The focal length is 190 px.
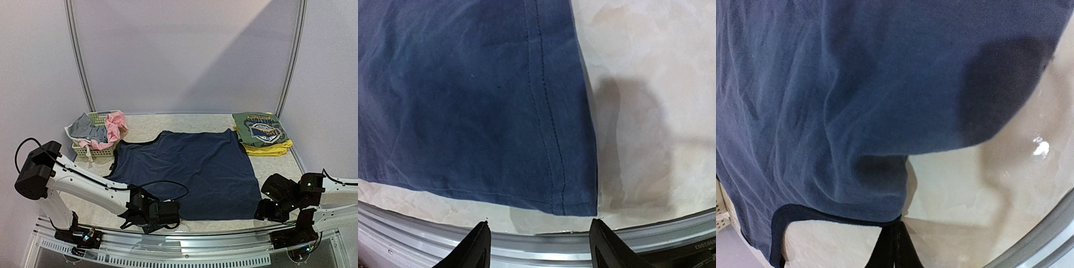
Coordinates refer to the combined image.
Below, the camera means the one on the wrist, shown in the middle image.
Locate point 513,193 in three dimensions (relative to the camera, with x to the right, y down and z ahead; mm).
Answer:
(-15, 36, 111)

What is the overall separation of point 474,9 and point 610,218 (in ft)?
0.487

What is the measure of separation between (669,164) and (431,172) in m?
0.155

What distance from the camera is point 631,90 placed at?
0.085 meters

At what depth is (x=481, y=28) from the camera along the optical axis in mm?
89

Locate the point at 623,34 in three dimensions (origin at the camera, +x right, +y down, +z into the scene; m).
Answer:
(0.042, -0.048, 0.078)

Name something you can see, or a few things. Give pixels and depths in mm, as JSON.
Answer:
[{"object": "dress", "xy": [469, 100], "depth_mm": 101}]

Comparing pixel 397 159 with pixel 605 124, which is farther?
pixel 397 159

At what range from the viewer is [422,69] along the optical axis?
0.337ft

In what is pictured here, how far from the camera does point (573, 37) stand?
0.270ft

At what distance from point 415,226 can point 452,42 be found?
18.3 centimetres

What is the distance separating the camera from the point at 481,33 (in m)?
0.090

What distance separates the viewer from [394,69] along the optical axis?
0.109m

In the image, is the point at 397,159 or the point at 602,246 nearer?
the point at 602,246

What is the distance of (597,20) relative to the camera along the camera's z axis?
3.11 inches

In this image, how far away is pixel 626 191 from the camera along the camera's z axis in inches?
3.91

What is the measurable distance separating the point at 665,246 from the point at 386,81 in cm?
25.1

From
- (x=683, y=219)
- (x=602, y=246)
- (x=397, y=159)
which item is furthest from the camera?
(x=397, y=159)
